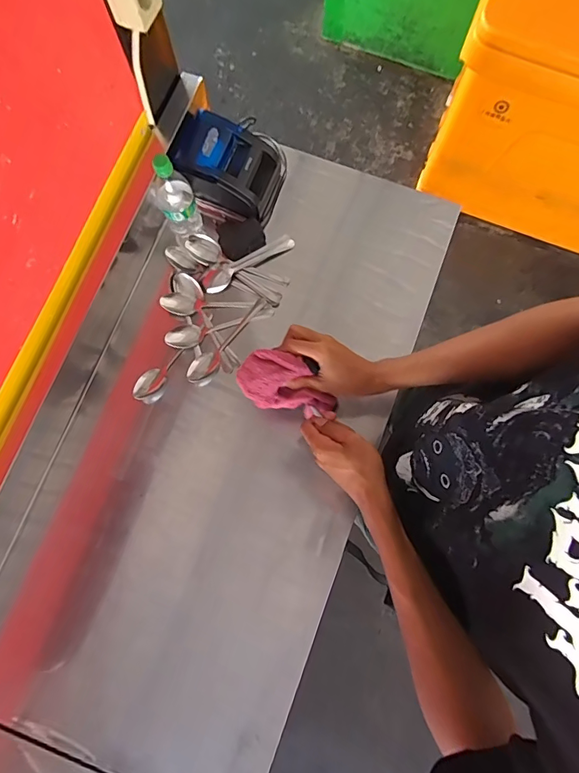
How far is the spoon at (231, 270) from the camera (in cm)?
72.8
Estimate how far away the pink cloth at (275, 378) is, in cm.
54.9
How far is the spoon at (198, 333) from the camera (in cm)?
70.2
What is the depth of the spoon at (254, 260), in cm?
73.7
